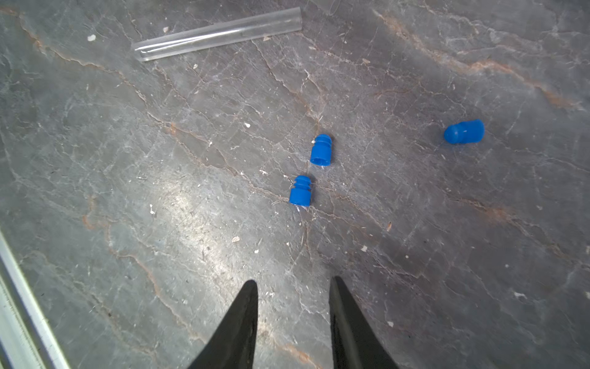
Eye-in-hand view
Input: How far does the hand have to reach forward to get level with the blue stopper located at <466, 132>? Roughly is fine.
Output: 90 millimetres
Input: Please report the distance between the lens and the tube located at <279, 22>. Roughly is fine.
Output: 181 millimetres
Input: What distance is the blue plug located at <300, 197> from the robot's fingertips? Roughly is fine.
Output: 71 millimetres
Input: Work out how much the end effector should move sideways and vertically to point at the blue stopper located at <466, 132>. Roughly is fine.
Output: right: 130 millimetres, up: 48 millimetres
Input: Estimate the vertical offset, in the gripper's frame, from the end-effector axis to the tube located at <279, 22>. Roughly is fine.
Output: up: 122 millimetres
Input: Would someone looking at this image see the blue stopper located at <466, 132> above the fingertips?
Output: yes
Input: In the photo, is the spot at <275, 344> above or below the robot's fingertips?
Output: below
